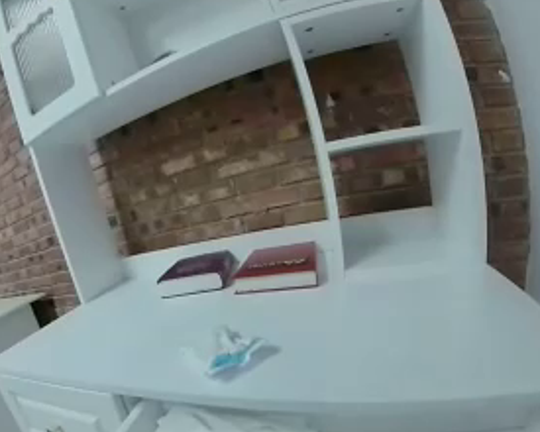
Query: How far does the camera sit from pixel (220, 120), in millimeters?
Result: 914 mm.
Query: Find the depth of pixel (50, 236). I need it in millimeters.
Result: 1065 mm.
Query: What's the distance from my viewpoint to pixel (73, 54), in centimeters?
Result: 59.4 cm.
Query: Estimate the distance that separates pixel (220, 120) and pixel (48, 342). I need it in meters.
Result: 0.787 m.
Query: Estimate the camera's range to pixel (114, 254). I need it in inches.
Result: 36.4 in.
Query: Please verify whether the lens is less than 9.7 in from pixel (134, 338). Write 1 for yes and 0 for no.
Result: 0
